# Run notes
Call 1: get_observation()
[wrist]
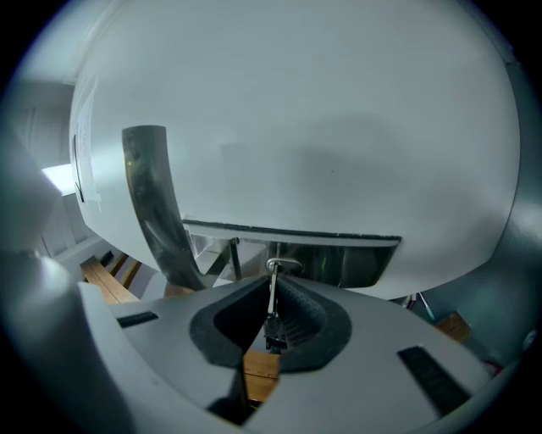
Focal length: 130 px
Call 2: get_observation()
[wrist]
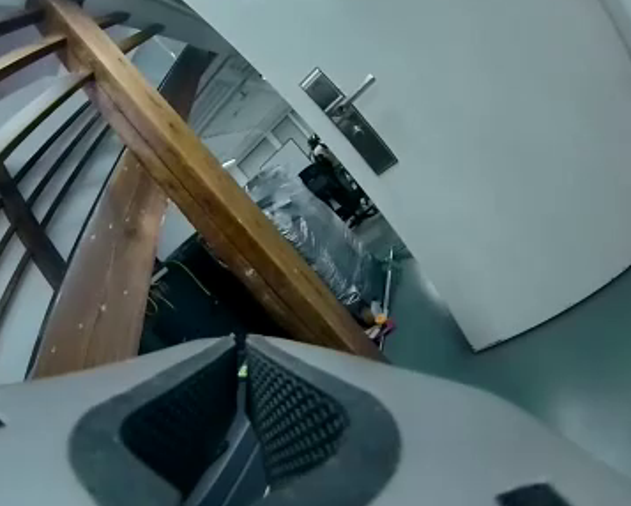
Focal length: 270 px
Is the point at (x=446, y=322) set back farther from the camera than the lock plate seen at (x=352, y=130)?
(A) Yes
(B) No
A
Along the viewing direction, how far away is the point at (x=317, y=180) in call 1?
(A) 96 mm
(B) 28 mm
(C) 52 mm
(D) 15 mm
A
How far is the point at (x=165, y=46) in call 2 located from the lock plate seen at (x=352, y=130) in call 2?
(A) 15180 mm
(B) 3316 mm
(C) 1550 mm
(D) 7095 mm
B
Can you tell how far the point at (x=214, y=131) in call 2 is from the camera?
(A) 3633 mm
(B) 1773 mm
A
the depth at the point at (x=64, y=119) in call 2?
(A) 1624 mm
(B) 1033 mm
A
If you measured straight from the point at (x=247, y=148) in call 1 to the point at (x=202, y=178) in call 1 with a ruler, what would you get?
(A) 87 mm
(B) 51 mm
B
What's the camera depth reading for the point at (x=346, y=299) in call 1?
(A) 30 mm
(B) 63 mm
B
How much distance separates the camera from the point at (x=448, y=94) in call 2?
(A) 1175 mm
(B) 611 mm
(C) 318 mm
B
